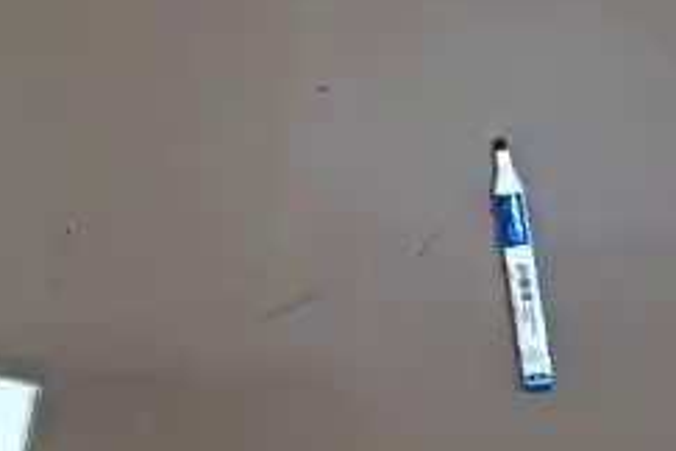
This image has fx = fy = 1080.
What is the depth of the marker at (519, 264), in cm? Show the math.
True size ≈ 13.5 cm
Edges: (499, 140), (539, 387)
Size in pixels = √((539 − 499)² + (387 − 140)²) = 250 px
Distance = focal length × true size / size in pixels = 1080 × 13.5 / 250 = 58.3 cm
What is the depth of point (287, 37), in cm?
57.1
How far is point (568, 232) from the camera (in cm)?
58.5
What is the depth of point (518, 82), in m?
0.58
